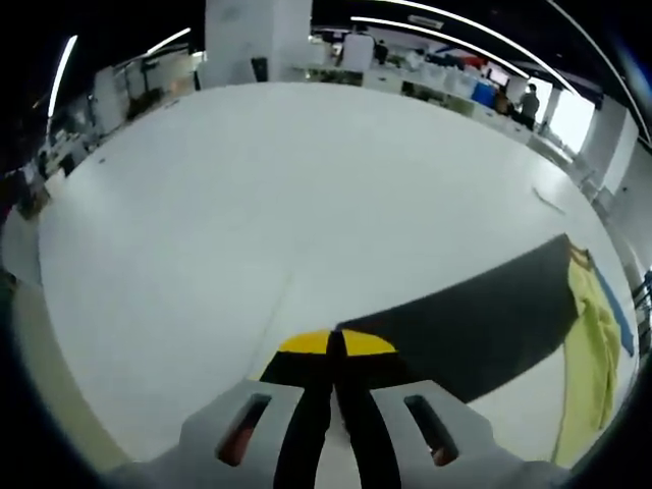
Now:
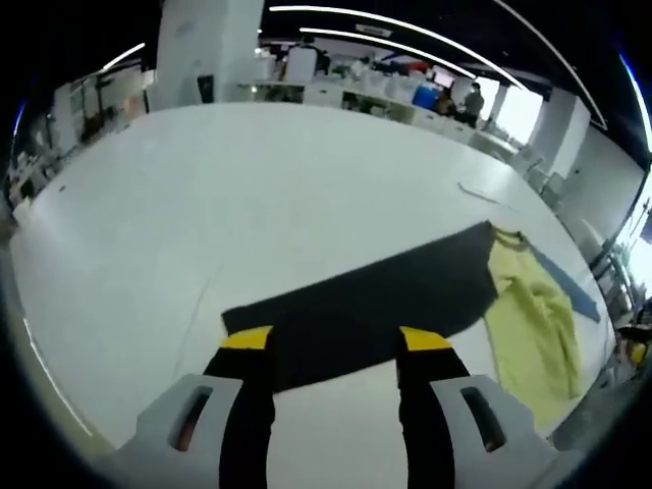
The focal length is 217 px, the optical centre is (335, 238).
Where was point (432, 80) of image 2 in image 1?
[487, 77]
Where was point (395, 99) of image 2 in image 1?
[454, 92]
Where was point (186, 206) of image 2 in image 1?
[250, 182]
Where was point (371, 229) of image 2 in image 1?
[472, 232]
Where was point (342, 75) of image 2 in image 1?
[397, 66]
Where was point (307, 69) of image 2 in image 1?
[365, 56]
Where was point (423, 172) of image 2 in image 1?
[503, 173]
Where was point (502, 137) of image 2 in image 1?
[557, 143]
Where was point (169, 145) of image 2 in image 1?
[225, 117]
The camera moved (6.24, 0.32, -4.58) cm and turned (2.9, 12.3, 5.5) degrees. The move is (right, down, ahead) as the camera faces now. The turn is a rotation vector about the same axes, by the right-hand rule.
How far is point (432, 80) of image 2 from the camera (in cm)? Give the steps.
In image 1: (487, 77)
Lens distortion: too large to triangulate
Depth by eye ≈ 367.5 cm
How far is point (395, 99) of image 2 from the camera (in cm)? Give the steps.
In image 1: (454, 92)
Lens distortion: too large to triangulate
Depth by eye ≈ 192.6 cm
